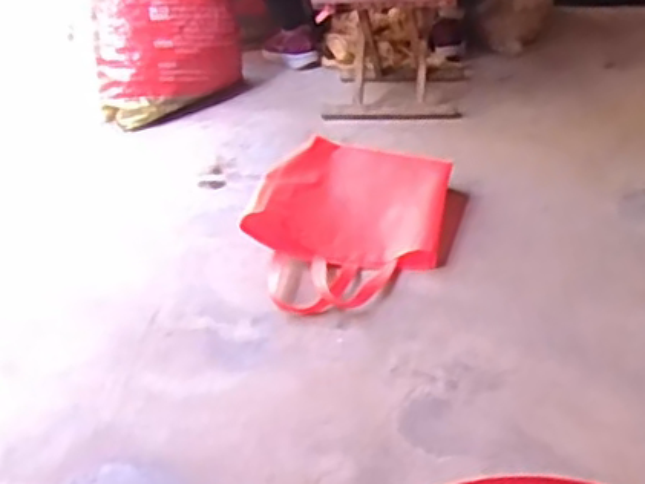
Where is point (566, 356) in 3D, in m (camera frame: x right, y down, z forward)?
(0.340, 0.159, 1.211)

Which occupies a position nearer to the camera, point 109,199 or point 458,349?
point 458,349

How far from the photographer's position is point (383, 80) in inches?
81.54

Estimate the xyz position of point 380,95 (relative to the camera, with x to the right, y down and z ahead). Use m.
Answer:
(0.136, -0.341, 2.029)

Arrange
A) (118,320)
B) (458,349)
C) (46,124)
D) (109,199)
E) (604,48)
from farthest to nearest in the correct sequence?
(604,48)
(46,124)
(109,199)
(118,320)
(458,349)

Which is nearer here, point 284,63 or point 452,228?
point 452,228

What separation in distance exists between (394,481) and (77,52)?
141.2cm

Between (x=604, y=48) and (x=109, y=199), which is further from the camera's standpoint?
(x=604, y=48)

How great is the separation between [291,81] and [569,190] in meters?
0.88

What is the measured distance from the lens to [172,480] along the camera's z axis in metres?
1.10

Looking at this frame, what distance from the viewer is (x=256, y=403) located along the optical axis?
1213mm

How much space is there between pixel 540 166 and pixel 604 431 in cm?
72.2

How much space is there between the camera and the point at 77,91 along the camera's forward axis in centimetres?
203.2

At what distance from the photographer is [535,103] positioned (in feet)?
6.47

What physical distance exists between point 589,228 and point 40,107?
1229mm

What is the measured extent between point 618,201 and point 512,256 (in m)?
0.28

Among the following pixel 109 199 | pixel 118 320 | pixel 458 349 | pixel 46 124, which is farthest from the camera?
pixel 46 124

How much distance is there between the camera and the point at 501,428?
1.11 metres

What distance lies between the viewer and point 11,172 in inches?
73.84

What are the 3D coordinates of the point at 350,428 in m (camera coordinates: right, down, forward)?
(0.036, 0.244, 1.140)

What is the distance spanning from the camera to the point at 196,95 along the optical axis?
2128mm

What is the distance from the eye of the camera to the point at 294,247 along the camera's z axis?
1.47m

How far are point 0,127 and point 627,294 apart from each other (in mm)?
1330
